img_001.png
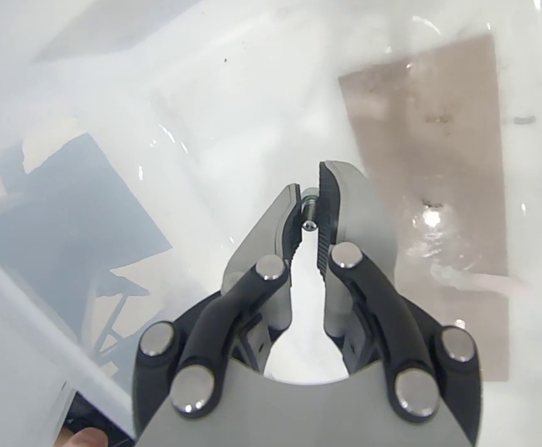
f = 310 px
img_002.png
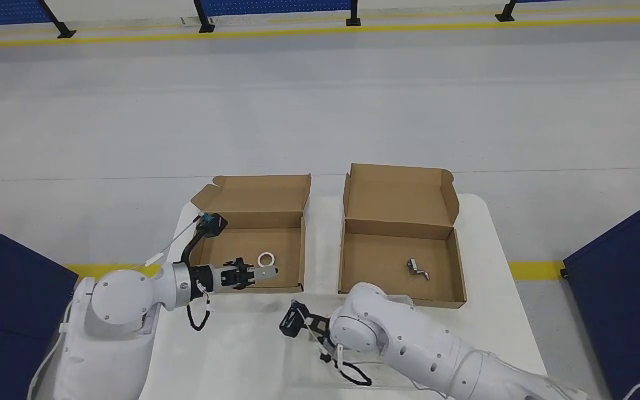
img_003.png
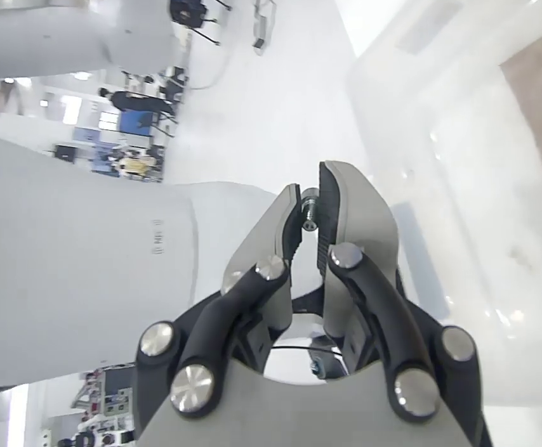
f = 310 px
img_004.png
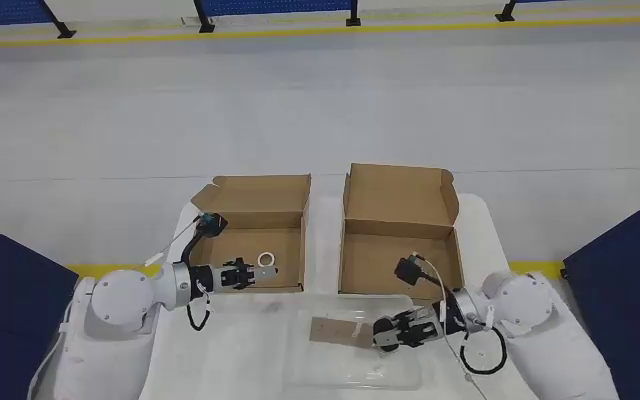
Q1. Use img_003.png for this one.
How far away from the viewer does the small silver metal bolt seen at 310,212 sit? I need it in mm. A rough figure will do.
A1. 118mm.

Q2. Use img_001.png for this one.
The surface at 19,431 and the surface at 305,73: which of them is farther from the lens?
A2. The surface at 19,431.

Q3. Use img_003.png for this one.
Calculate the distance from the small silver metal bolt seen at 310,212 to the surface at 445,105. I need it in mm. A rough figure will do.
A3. 270mm.

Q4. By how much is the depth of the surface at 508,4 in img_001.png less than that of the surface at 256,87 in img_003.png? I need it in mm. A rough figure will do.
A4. 2390mm.

